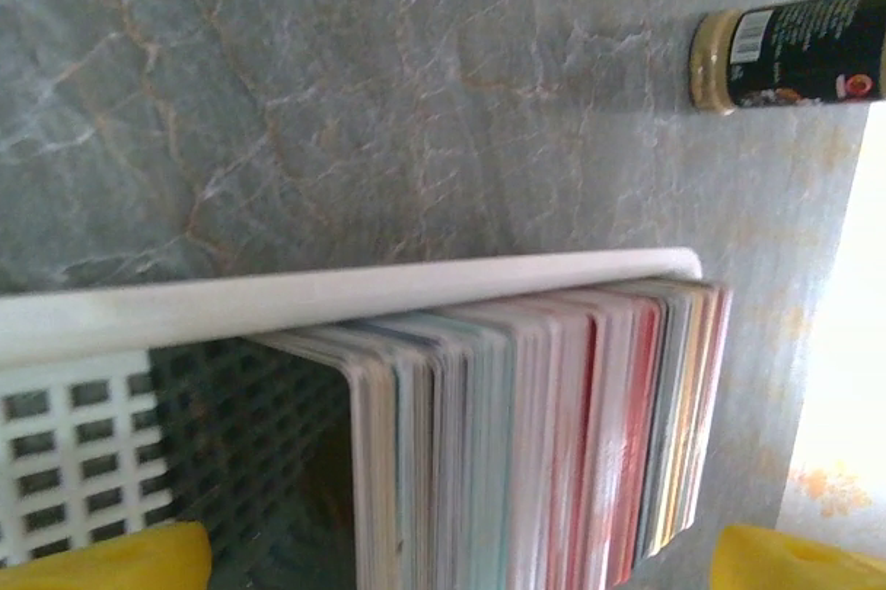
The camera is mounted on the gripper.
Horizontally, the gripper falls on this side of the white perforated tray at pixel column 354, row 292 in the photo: right
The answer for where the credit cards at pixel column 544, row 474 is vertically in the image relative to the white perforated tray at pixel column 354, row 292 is down.
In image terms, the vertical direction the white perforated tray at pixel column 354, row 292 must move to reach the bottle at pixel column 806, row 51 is up.
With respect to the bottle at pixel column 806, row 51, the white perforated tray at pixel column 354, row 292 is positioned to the left in the frame.
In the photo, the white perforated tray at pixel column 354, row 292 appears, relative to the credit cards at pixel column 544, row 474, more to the left.
